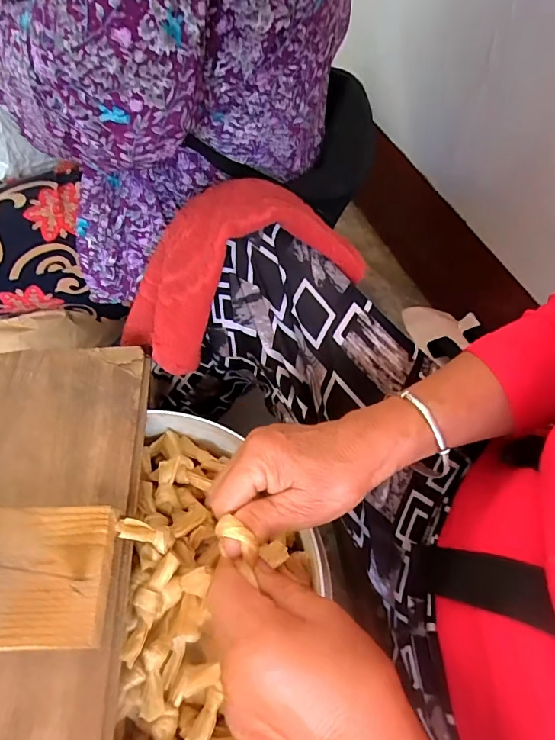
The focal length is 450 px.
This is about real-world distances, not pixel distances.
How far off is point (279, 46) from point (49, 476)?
1.314ft

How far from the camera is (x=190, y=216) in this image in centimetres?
38.1

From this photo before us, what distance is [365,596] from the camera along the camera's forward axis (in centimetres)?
44.4

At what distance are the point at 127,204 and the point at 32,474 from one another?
0.906ft

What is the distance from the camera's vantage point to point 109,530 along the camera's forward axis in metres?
0.326

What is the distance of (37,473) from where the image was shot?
1.215ft

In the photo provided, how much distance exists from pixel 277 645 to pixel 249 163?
1.393ft

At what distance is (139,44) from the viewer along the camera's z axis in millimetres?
290

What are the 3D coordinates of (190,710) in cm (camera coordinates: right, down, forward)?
(-6.4, 24.8, 33.1)

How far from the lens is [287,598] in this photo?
0.813 ft

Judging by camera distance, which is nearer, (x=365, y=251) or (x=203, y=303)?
(x=203, y=303)

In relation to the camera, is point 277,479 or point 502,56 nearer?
point 277,479

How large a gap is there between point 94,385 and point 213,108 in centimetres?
26.7

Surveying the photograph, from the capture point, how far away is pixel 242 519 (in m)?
0.272

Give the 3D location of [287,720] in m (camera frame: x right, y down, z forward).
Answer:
(0.004, 0.162, 0.210)

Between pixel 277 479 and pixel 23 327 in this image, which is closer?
pixel 277 479

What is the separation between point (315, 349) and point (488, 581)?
0.668ft

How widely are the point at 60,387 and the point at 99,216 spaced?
181 mm

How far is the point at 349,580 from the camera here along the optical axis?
17.74 inches

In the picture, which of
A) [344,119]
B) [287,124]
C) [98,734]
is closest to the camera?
[98,734]

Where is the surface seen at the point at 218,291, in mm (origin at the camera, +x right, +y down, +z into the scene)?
(-51, -68, 393)

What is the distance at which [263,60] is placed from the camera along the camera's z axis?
37.9 cm

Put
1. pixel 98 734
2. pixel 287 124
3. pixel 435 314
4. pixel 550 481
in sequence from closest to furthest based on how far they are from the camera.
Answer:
pixel 550 481
pixel 98 734
pixel 287 124
pixel 435 314
